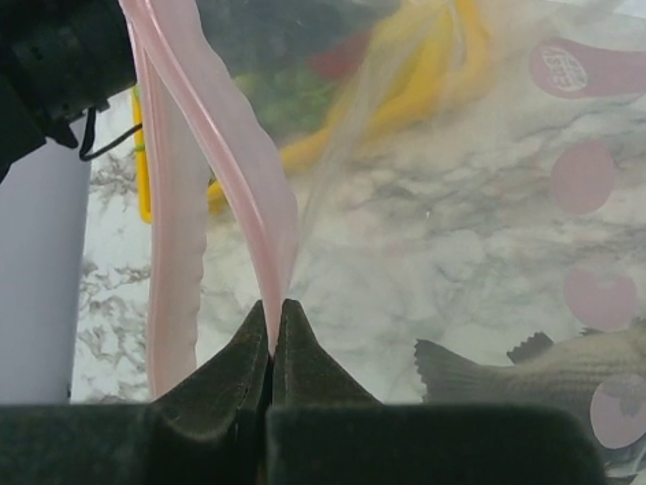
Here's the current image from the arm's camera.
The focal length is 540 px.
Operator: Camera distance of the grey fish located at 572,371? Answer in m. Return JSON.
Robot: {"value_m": 0.333}
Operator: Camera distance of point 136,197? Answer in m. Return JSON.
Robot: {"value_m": 0.668}
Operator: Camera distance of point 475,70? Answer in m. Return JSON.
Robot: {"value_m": 0.391}
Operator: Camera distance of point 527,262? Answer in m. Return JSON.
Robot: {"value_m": 0.381}
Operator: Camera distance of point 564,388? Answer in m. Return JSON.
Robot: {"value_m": 0.330}
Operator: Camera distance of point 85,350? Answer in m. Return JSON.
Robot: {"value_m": 0.705}
